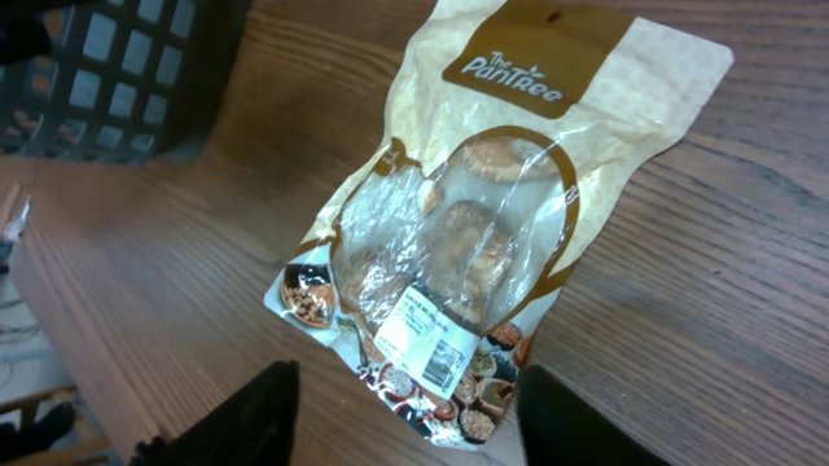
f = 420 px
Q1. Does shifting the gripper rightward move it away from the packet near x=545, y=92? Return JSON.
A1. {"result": false}

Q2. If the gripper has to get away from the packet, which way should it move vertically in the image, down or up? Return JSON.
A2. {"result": "down"}

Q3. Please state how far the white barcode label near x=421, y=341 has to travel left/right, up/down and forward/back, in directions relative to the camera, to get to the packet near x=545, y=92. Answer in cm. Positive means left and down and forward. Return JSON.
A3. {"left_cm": -5.6, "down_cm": -11.8, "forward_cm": -2.0}

